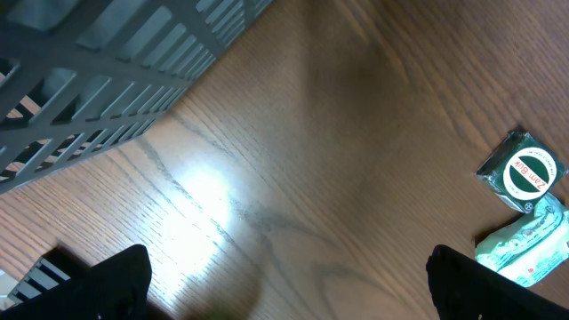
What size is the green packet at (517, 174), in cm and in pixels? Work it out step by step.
Real span: about 6.6 cm
Edges: (499, 196), (544, 145)
Span in the image = sqrt((544 - 499)^2 + (196 - 145)^2) = 68 px
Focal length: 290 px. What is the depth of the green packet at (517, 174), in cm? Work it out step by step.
Distance from the camera = focal length * real span / span in the image = 290 * 6.6 / 68 = 28.1 cm
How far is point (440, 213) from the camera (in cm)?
32.7
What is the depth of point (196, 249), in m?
0.321
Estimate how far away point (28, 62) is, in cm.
8.3
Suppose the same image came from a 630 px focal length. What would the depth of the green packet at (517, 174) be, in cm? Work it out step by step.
Distance from the camera = focal length * real span / span in the image = 630 * 6.6 / 68 = 61.1 cm
